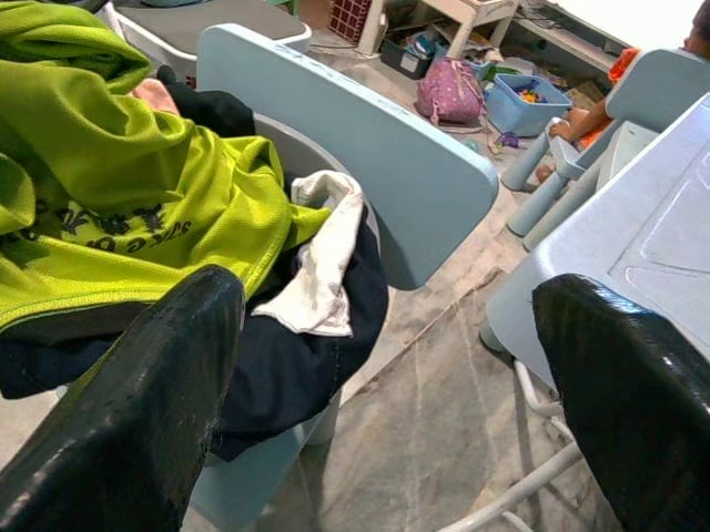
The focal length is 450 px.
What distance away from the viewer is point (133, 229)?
330 millimetres

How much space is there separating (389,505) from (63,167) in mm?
824

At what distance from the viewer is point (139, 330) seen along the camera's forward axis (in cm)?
7.0

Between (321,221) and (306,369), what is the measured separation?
15.2 cm

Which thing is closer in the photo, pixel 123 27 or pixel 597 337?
pixel 597 337

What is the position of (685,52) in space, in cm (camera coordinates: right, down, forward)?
(75.8, -47.5, 102.0)

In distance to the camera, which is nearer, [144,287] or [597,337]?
[597,337]

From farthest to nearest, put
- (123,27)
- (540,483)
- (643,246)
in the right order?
(123,27), (540,483), (643,246)

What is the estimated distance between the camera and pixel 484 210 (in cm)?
45.3

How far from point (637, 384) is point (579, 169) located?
1377 mm

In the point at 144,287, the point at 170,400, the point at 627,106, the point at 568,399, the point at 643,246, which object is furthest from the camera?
the point at 627,106

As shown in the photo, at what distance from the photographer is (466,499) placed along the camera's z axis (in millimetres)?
902

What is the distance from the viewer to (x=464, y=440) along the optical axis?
977mm

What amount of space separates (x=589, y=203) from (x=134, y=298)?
0.272 metres

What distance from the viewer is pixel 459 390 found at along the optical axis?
3.443ft

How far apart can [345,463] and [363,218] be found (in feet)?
2.176

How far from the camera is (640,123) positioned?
1139 mm

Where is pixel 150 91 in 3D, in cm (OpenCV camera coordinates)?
(-20.2, -16.9, 44.6)

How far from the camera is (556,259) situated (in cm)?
19.8

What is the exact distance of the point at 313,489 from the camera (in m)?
0.846

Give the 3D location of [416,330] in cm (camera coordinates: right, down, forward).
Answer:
(15.9, 17.5, 112.1)

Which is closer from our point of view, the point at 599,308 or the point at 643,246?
the point at 599,308

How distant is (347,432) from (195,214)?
2.276 ft
